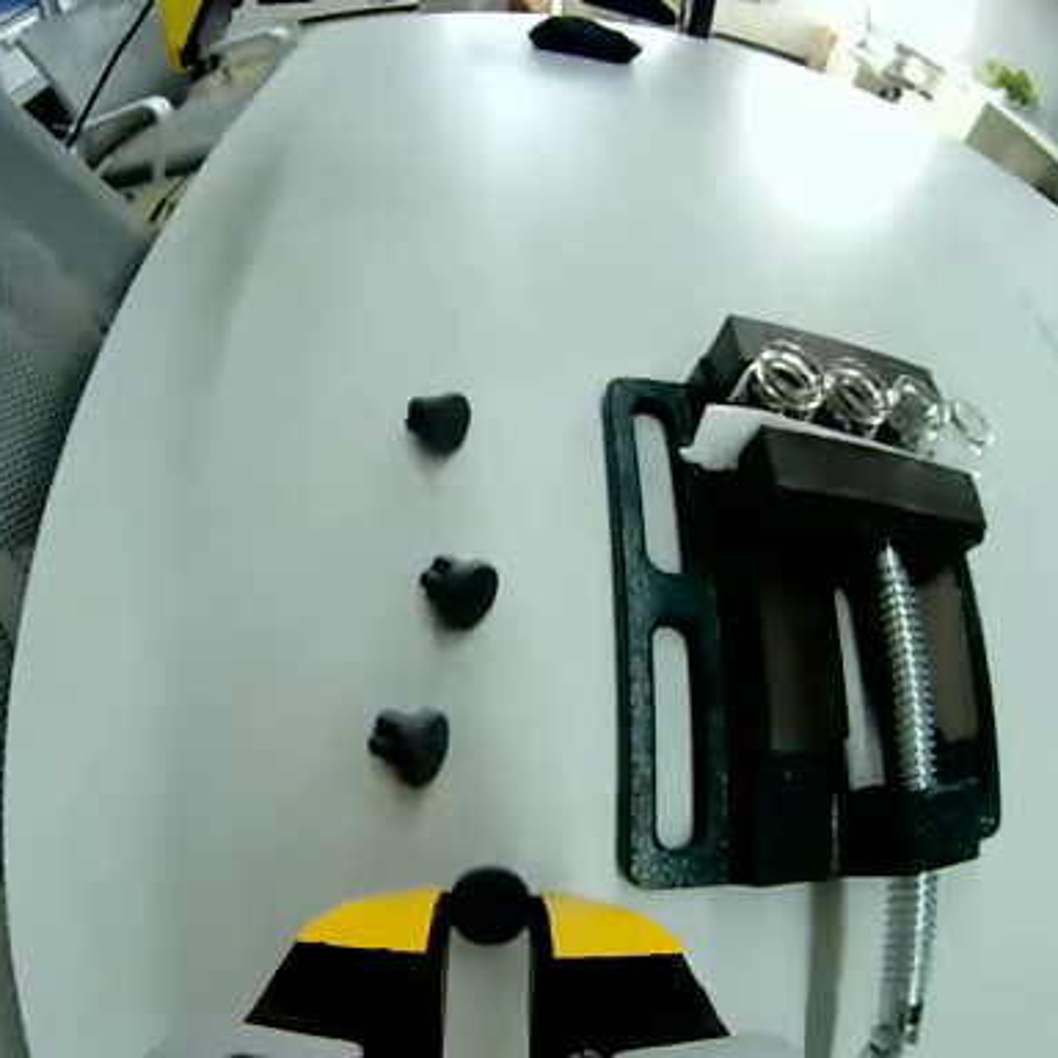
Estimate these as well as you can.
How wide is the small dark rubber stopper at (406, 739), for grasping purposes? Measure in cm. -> 1.8
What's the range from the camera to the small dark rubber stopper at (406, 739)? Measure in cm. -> 13.2
